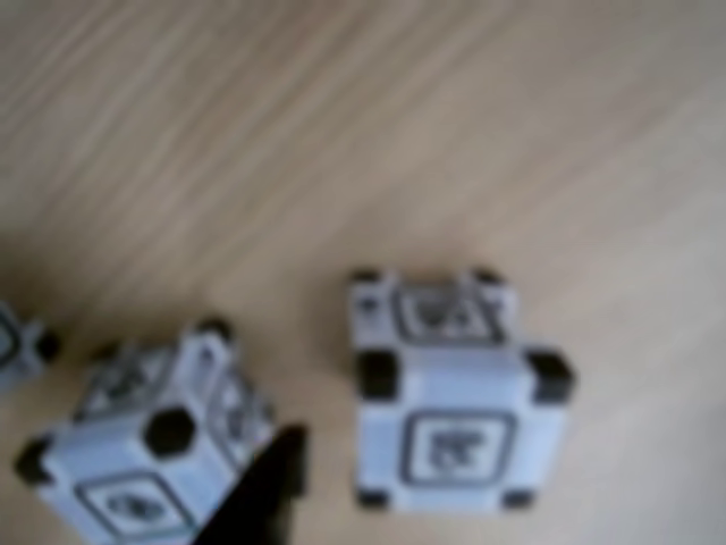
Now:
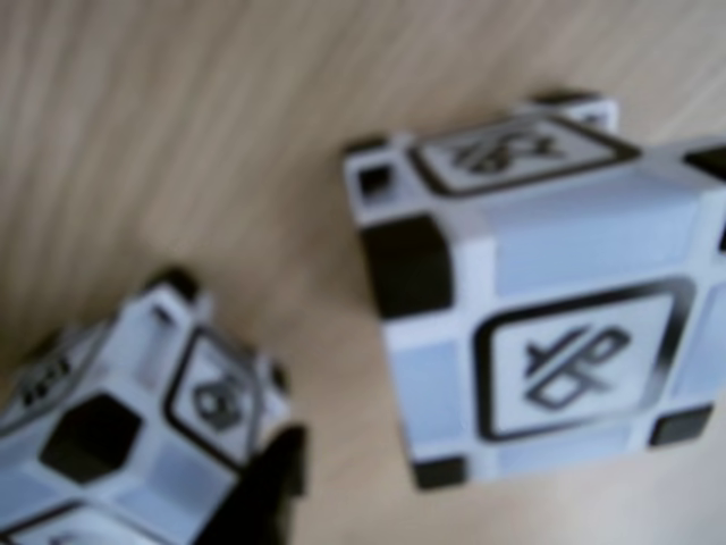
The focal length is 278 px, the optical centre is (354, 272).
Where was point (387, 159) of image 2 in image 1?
moved
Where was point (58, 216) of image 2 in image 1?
[93, 35]
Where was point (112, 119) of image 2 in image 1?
out of view
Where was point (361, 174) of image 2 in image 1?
moved
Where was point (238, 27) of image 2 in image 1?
out of view
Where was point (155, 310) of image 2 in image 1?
moved
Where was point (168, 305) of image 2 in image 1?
moved
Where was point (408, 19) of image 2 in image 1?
out of view
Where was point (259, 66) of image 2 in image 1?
out of view
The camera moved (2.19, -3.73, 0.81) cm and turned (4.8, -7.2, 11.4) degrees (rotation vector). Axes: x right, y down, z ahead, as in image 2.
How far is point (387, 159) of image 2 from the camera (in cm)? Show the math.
Match in image 1: it moved, so can't triangulate
Depth by eye ≈ 8.8 cm
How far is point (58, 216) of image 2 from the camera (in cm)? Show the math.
Match in image 1: (93, 35)
Lens distortion: too large to triangulate
Depth by eye ≈ 11.3 cm
